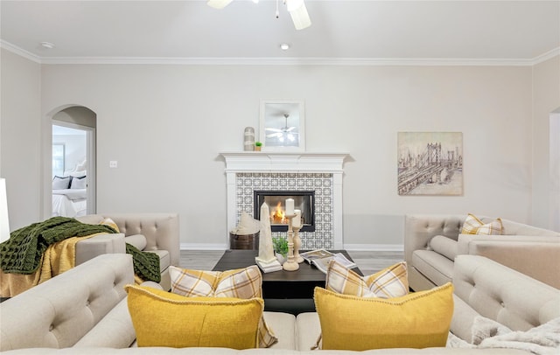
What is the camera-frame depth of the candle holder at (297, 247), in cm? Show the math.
Edges: (294, 227), (299, 263)
Actual span parallel to the image plane ≈ 26.6 cm
Apparent span = √((299 - 294)² + (263 - 227)²) = 36 px
Focal length ≈ 300 px
Depth = focal length · actual span / apparent span = 300 · 26.6 / 36 = 221.7 cm
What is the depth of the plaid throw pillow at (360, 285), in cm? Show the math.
Edges: (326, 279), (408, 280)
Actual span parallel to the image plane ≈ 28.6 cm
Apparent span = √((408 - 326)² + (280 - 279)²) = 82 px
Depth = focal length · actual span / apparent span = 300 · 28.6 / 82 = 104.6 cm
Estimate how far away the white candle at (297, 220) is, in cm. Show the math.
Edges: (297, 209), (297, 228)
Actual span parallel to the image plane ≈ 13.6 cm
Apparent span = 228 - 209 = 19 px
Depth = focal length · actual span / apparent span = 300 · 13.6 / 19 = 214.7 cm
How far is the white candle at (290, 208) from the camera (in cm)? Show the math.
Edges: (289, 198), (289, 216)
Actual span parallel to the image plane ≈ 12.2 cm
Apparent span = 216 - 198 = 18 px
Depth = focal length · actual span / apparent span = 300 · 12.2 / 18 = 203.3 cm
